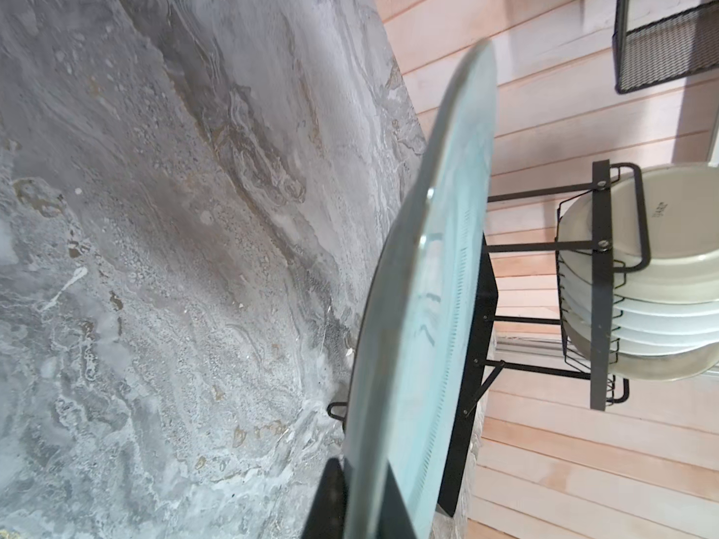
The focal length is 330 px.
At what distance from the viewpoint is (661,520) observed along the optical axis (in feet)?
2.16

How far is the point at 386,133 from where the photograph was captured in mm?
470

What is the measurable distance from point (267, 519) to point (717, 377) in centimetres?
100.1

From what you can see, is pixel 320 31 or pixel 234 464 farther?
pixel 320 31

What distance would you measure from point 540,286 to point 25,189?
34.39 inches

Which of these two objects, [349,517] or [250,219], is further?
[250,219]

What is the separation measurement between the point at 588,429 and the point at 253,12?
1003mm

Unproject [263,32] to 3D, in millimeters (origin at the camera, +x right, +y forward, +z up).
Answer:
(-85, 300, 195)

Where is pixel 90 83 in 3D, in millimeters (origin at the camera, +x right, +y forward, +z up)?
(-158, 198, 102)

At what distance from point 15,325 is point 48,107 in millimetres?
111

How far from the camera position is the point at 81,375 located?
18.8cm

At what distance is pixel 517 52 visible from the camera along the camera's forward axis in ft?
1.54

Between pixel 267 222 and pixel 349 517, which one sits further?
pixel 267 222

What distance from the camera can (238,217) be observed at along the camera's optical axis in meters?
0.28

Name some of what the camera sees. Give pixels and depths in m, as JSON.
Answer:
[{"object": "racked plates", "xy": [692, 267], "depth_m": 0.301}]

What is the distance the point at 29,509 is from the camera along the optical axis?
0.549ft

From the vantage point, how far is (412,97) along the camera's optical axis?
21.98 inches

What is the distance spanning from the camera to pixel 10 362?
16.5 centimetres
